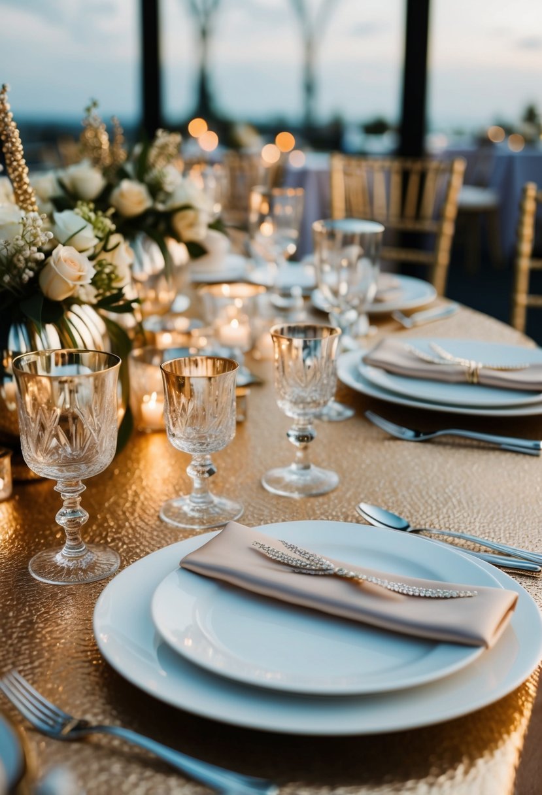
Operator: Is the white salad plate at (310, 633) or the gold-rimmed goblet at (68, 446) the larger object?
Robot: The white salad plate.
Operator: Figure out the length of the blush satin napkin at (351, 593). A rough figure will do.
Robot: ~199 millimetres.
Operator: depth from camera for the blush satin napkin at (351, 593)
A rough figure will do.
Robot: ~773 millimetres.
